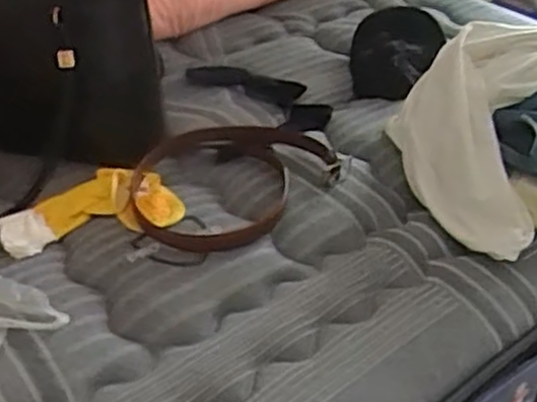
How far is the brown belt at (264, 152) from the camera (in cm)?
109.5
